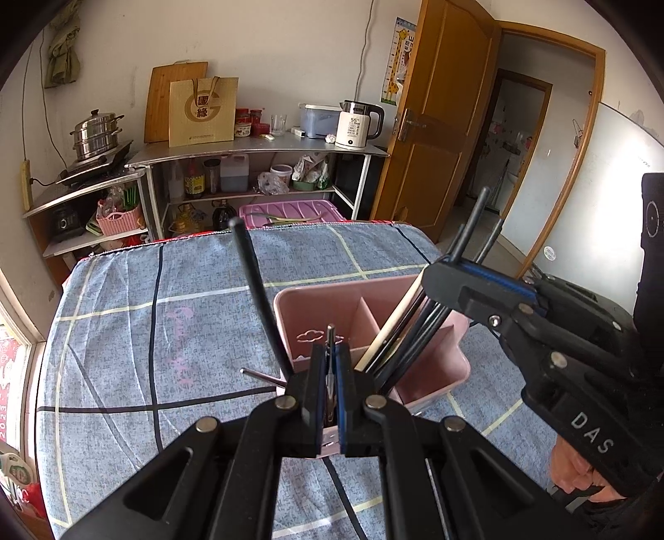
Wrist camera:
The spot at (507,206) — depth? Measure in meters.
around 2.209 meters

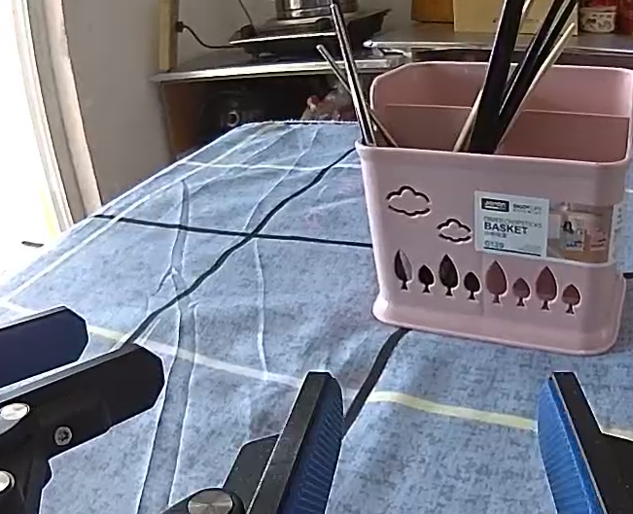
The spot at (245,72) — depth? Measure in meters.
around 1.465 meters

